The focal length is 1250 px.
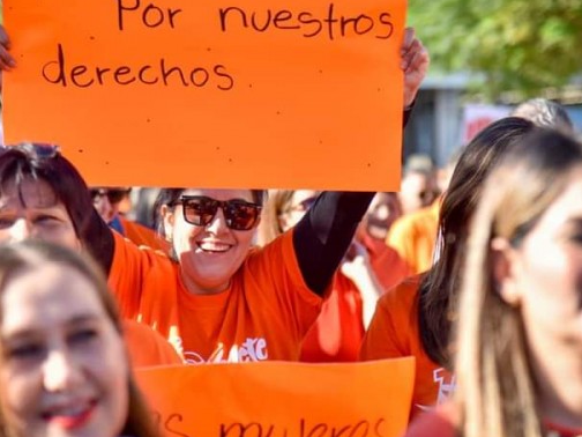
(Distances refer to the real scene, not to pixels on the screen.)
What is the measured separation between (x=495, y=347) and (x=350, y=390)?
93cm

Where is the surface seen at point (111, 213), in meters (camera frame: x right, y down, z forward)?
(-0.80, -0.02, 5.50)

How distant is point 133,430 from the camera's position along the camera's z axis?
226cm

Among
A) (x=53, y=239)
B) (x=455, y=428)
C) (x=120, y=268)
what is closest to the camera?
(x=455, y=428)

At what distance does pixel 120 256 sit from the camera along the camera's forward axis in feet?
12.0

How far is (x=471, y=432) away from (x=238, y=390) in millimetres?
1005

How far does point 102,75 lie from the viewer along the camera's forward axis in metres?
3.66

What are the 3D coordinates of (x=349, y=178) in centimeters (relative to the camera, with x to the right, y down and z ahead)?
(17, -12, 363)

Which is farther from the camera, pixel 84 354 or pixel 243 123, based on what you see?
pixel 243 123

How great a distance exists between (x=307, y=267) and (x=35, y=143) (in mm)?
930

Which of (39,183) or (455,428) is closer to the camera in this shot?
(455,428)

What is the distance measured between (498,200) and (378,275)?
167 inches

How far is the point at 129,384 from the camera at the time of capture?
88.6 inches

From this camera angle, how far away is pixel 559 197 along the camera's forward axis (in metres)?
2.03

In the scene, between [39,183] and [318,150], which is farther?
[318,150]

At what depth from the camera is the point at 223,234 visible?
12.3 feet

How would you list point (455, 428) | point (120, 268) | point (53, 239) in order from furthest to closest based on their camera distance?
point (120, 268), point (53, 239), point (455, 428)

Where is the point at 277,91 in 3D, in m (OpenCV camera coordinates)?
(-0.04, -0.38, 3.70)

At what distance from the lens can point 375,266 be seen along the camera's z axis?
6.38 m

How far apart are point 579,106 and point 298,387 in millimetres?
22402

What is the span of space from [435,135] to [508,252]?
27.8m

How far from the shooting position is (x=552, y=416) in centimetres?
209

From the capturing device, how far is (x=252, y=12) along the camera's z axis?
372 cm
